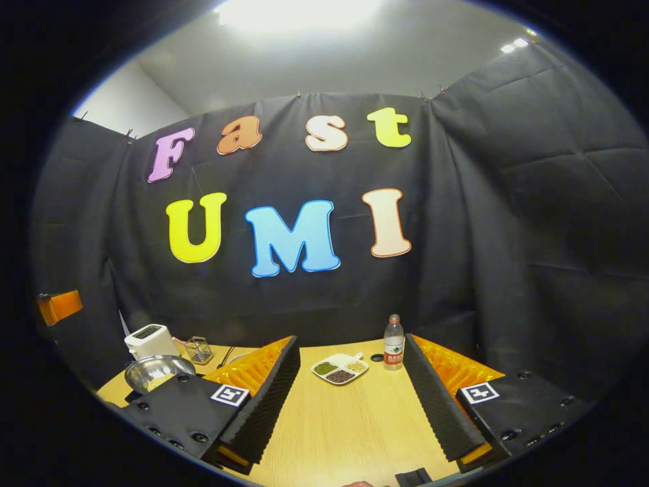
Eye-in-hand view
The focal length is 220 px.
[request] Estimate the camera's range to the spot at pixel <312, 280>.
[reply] ~83.0 cm
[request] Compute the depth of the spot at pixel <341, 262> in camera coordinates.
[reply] ~83.4 cm
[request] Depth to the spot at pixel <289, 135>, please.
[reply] ~86.5 cm
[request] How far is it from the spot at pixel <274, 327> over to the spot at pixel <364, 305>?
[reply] ~38.8 cm
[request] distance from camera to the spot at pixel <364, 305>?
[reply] ~82.4 cm
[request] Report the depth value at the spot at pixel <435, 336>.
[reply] ~78.2 cm
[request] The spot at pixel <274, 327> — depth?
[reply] ~82.3 cm
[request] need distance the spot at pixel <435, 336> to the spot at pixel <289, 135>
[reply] ~121.2 cm
